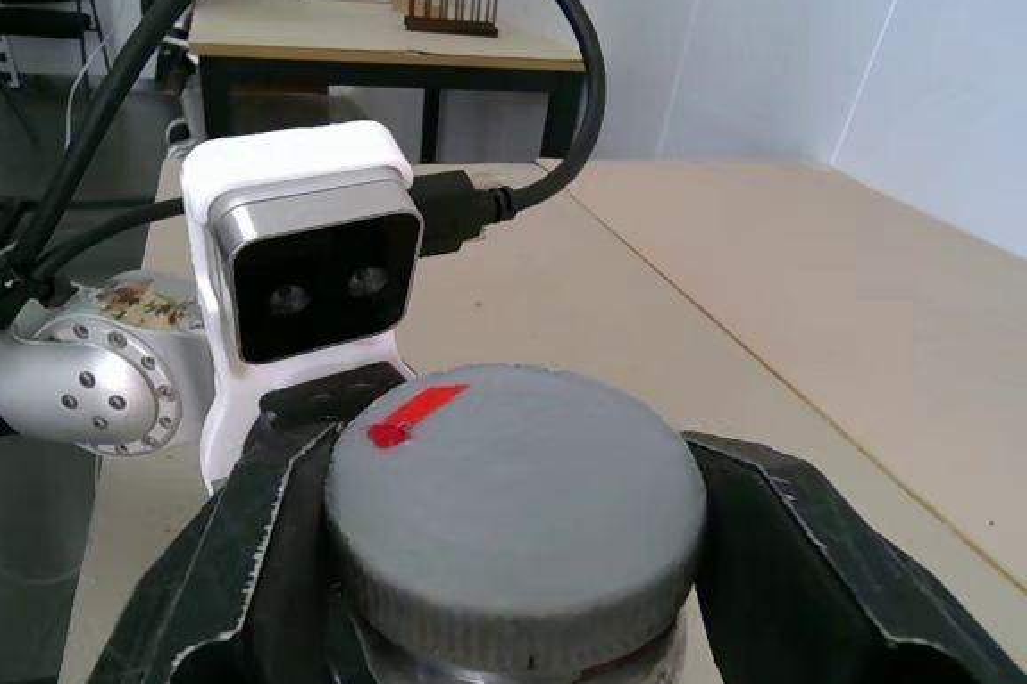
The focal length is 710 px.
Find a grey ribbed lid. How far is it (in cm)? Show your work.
Position in the image: (520, 536)
Opposite edges: (329, 518), (702, 518)
Size in the image = 702 − 329 = 373 px
Actual size ≈ 4.4 cm
Depth = focal length × actual size ÷ size in the image = 710 × 4.4 ÷ 373 = 8.4 cm
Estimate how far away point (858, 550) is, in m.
0.065
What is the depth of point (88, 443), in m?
0.255
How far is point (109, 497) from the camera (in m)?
0.319
